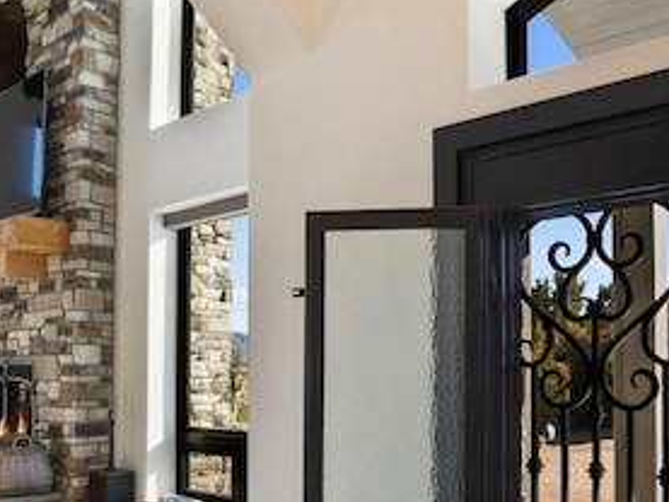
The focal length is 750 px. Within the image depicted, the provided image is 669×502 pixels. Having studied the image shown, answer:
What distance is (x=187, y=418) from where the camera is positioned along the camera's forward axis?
5696 millimetres

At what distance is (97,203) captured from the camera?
610 centimetres

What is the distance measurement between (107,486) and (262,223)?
3.59 m

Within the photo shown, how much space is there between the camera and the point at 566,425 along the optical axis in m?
1.96

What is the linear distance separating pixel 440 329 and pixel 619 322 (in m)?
0.48

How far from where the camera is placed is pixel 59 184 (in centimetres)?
628

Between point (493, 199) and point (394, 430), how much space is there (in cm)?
71

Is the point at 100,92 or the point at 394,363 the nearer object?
the point at 394,363

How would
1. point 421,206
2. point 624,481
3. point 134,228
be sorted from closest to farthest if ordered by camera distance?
1. point 624,481
2. point 421,206
3. point 134,228

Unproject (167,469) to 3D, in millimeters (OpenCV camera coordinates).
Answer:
(-1257, 1669, 5592)

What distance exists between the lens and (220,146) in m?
5.38

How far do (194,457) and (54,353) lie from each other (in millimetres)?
1408

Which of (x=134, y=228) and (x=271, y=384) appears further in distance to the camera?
(x=134, y=228)

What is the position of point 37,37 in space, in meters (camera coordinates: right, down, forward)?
(-2.48, -1.75, 6.75)

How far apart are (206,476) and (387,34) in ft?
13.0

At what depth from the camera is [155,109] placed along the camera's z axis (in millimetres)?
5993

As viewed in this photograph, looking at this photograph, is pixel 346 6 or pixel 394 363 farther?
pixel 346 6

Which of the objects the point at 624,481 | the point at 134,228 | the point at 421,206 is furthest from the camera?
the point at 134,228

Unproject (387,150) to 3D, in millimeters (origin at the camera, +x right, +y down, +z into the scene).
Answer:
(172, -303, 2396)

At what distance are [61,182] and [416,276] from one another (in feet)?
15.9

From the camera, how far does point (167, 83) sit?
608 centimetres

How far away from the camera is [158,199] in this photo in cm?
579

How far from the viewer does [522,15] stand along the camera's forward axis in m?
2.39
